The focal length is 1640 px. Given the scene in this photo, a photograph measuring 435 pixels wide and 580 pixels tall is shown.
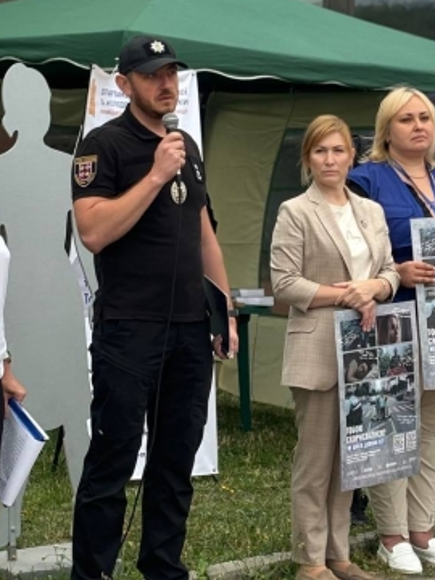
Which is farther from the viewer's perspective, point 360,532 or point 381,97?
point 381,97

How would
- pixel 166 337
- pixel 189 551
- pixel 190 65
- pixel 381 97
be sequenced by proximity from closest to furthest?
pixel 166 337, pixel 189 551, pixel 190 65, pixel 381 97

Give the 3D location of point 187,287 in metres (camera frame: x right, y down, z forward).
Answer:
(-0.10, -0.01, 5.40)

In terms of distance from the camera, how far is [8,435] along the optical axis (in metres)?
5.23

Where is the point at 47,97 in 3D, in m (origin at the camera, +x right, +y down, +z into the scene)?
(-0.68, -0.77, 6.59)

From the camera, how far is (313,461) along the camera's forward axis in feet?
20.7

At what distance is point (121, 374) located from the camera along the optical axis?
5.33 meters

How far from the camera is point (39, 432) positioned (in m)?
5.16

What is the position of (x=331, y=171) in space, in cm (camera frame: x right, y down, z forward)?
(43, -45, 622)

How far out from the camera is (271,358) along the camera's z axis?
11.6m

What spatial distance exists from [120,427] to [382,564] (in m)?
1.89

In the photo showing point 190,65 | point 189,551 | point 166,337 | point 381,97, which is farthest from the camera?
point 381,97

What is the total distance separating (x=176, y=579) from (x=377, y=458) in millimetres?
1060

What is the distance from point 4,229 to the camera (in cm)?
646

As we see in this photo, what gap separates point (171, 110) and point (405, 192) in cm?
155

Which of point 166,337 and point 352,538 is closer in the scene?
point 166,337

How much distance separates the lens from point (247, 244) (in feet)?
39.9

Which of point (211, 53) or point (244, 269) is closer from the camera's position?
point (211, 53)

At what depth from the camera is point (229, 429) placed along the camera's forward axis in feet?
36.0

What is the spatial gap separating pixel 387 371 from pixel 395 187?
0.76 metres

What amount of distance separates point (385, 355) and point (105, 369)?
57.0 inches

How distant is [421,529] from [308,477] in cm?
79

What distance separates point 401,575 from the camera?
21.8ft
